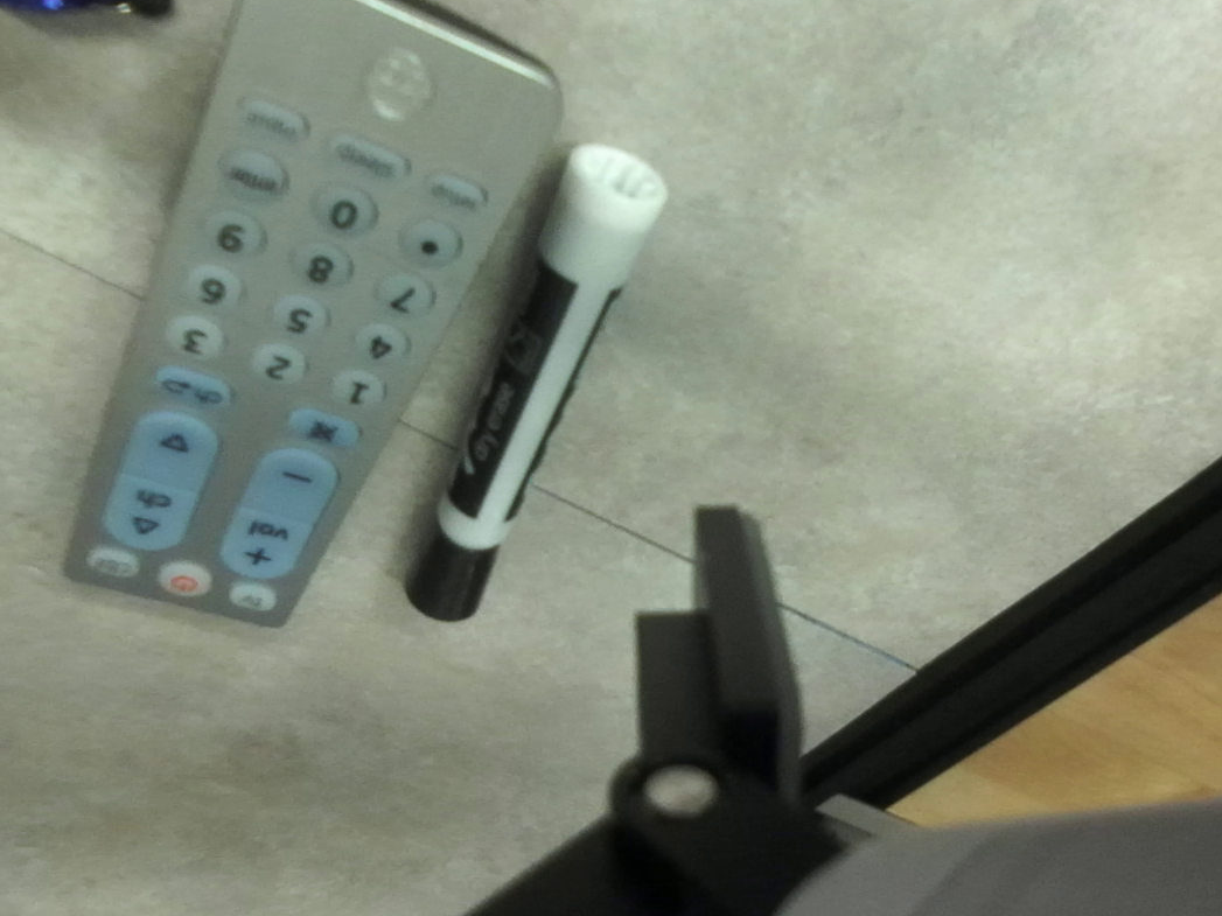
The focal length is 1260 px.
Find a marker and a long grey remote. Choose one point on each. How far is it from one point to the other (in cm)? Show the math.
Marker: at (612, 193), depth ~ 21.6 cm
Long grey remote: at (378, 114), depth ~ 18.9 cm
Gap across the image ~ 3.4 cm
Depth gap = 21.6 - 18.9 = 2.7 cm
Total distance = sqrt(gap across the image**2 + depth gap**2) = sqrt(3.4**2 + 2.7**2) = 4.3 cm
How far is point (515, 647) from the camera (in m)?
0.33
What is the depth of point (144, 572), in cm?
26.7
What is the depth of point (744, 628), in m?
0.12
